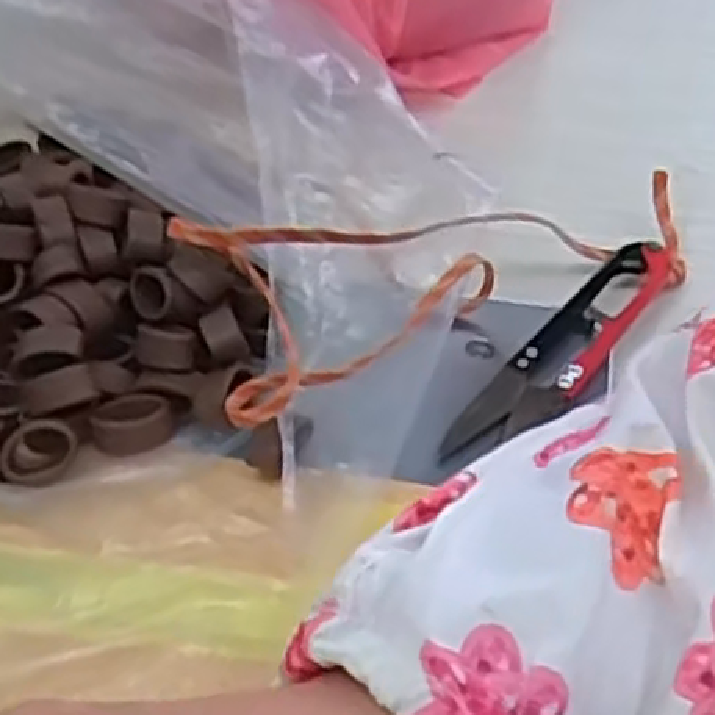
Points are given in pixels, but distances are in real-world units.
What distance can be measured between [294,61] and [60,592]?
171 mm

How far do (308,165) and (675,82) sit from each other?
17.8cm

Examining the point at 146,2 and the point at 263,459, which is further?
the point at 146,2

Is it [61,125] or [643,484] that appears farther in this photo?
[61,125]

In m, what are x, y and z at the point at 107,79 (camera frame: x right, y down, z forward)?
(-0.075, -0.084, 0.352)

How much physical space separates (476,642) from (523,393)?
133 mm

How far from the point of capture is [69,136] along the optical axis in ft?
1.11

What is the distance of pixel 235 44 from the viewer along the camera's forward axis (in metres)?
0.34

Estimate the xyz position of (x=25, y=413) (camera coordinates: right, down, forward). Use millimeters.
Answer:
(-88, 15, 307)

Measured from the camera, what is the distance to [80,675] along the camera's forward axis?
10.42 inches

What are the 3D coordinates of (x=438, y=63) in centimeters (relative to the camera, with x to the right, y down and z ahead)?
(3.2, -11.3, 43.9)

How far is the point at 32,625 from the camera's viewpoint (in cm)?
27.5

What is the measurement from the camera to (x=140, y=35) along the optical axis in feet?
1.14

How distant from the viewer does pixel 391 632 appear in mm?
199

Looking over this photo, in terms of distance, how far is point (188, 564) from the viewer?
28.5 centimetres

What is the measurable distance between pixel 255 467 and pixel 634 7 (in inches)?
11.63

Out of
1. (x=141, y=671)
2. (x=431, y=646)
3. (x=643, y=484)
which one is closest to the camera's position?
(x=431, y=646)

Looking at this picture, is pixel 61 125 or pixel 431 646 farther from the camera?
pixel 61 125

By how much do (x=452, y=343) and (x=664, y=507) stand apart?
13.5 cm

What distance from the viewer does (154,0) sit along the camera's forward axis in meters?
0.35

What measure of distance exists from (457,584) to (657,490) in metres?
0.05

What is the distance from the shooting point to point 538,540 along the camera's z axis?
0.684 feet

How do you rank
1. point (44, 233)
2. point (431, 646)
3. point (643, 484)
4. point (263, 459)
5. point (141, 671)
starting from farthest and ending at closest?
point (44, 233) > point (263, 459) > point (141, 671) > point (643, 484) > point (431, 646)
